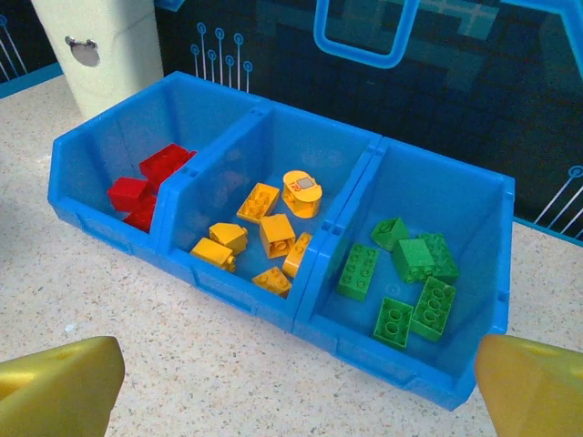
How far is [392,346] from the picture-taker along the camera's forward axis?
34.3cm

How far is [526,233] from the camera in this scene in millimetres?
493

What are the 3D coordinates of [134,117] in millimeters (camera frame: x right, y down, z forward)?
(-202, -133, 452)

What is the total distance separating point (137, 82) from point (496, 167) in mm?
553

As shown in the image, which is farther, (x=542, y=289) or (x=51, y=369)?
(x=542, y=289)

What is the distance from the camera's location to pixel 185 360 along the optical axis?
1.109 feet

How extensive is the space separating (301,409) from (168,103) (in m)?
0.419

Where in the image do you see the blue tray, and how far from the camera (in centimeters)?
(446, 177), 40.6 centimeters

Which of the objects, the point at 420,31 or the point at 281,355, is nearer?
the point at 281,355

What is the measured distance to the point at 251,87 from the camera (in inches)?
24.23

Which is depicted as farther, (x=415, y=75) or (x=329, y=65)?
(x=329, y=65)

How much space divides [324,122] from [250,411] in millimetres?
324

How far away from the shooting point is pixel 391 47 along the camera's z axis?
472mm

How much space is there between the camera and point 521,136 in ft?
1.515

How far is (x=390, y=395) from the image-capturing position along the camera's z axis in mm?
331

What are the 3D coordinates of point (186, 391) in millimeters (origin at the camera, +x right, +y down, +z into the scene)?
(-96, 153, 320)

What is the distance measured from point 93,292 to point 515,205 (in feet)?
1.869

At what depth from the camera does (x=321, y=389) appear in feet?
1.083
